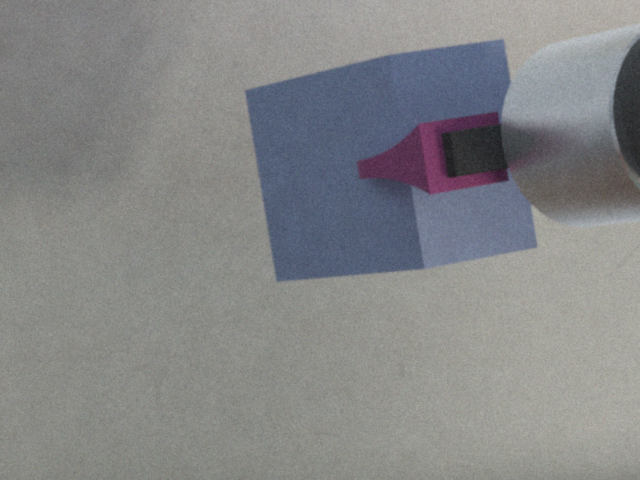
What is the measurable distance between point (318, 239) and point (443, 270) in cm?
24.9

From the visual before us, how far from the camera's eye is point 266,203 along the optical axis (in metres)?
0.941

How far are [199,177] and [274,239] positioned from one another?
0.530 ft

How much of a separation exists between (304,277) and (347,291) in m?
0.229

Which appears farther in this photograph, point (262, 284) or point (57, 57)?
point (262, 284)

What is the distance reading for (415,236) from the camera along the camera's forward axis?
84.6cm

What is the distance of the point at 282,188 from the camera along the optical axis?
928mm

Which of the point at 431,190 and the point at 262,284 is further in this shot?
the point at 262,284

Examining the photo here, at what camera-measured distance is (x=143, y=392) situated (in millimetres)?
1176

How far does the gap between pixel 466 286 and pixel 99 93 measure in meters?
0.216

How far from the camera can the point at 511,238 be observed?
86.3 cm

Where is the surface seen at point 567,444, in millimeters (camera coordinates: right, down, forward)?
(129, 107, 1239)

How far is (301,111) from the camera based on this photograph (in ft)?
2.968

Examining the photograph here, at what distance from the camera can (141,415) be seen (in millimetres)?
1186

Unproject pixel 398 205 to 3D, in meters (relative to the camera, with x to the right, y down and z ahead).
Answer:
(0.028, -0.012, 0.853)

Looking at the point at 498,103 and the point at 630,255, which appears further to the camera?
the point at 630,255

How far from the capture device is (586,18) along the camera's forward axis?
106.5 cm
